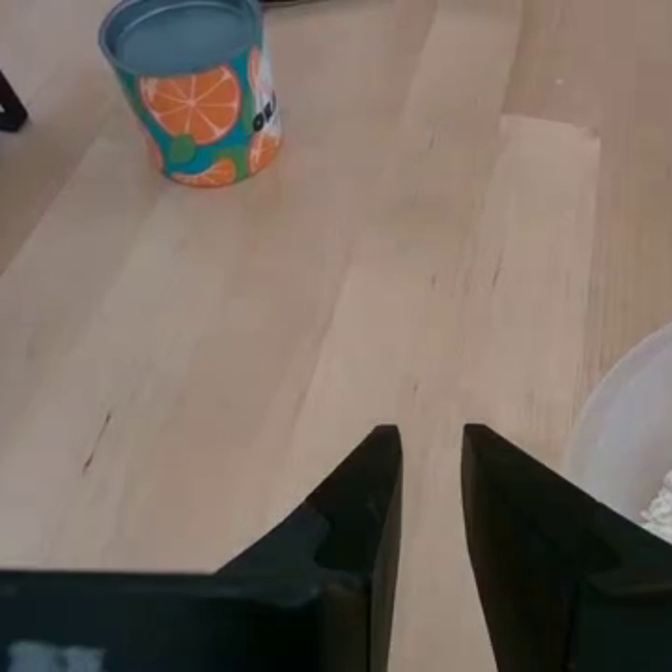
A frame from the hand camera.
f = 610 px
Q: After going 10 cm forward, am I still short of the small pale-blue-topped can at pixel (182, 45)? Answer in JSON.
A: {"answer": true}
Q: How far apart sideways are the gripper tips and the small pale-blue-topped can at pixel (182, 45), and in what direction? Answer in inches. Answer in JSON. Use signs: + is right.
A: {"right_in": -3.5}
